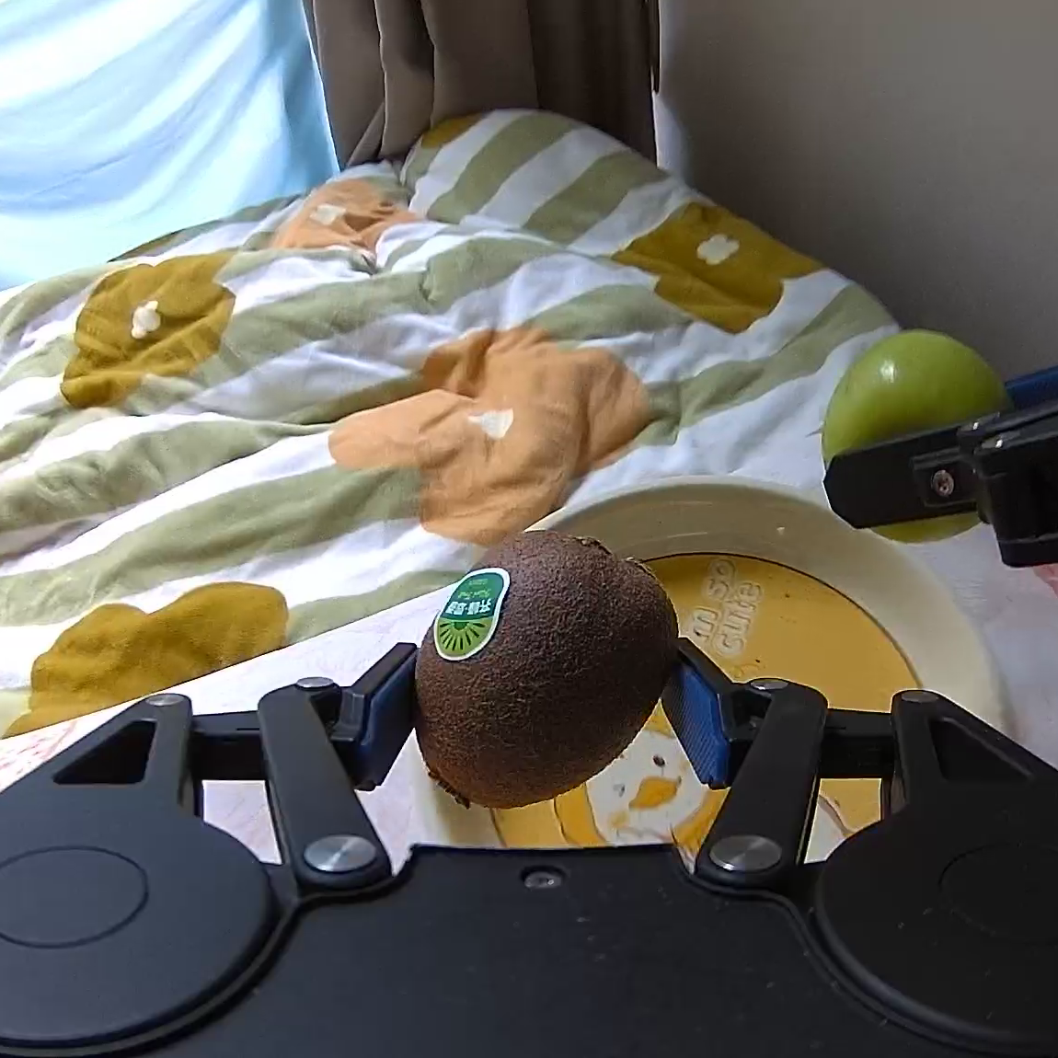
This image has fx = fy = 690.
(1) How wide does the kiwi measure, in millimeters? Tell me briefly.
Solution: 45 mm or so.
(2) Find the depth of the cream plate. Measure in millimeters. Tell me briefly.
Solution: Its depth is about 263 mm.
